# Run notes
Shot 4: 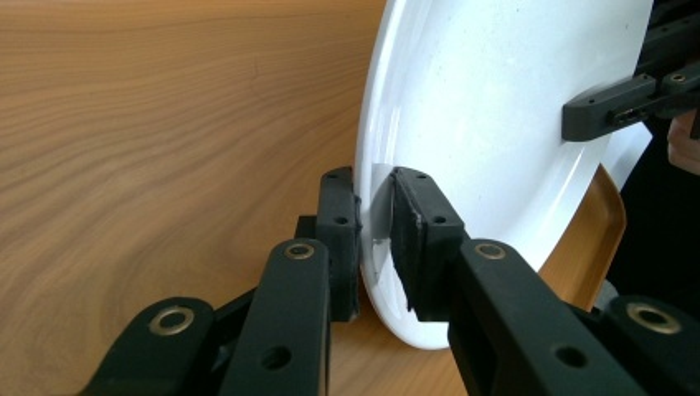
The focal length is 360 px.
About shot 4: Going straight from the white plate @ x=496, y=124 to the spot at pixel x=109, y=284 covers 0.16 m.
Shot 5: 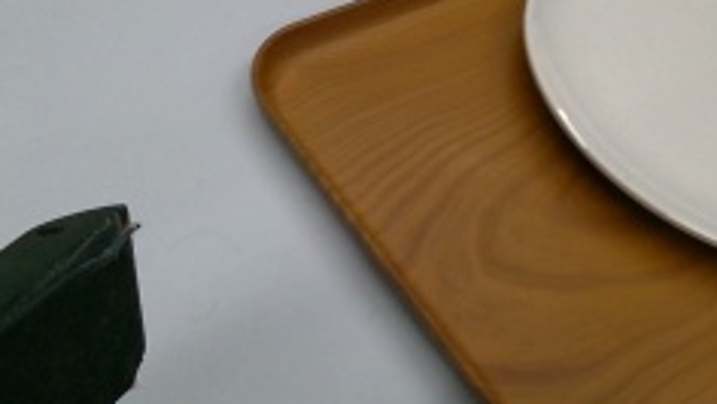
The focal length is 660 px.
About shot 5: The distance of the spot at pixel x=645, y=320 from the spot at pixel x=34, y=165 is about 0.22 m.
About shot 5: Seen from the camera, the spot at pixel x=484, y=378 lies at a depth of 0.20 m.
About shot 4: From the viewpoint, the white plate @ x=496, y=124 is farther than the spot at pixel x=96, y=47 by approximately 0.03 m.
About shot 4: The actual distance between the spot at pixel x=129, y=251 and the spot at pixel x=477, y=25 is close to 0.14 m.
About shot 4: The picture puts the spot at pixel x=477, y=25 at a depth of 0.13 m.
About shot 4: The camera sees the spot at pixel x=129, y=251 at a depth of 0.11 m.
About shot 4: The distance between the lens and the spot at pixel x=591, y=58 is 0.18 m.
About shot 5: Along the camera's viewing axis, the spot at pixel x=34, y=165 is 0.23 m out.
